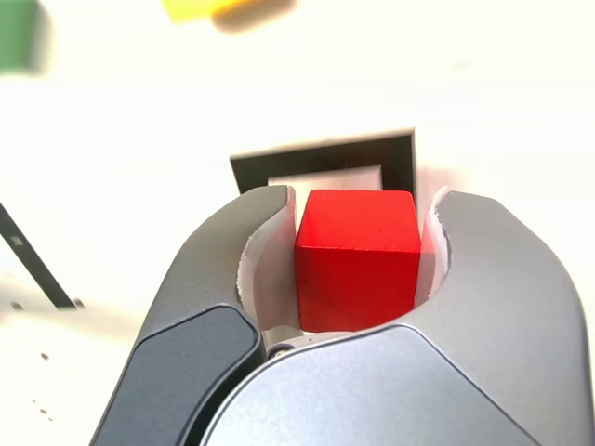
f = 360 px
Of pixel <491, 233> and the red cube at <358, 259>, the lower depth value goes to pixel <491, 233>.
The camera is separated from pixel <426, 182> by 0.190 meters.
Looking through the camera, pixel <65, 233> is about 0.251 meters away.
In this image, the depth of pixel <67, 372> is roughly 0.353 meters.
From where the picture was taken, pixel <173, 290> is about 0.079 meters away.
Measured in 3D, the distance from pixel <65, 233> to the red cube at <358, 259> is 0.227 meters.
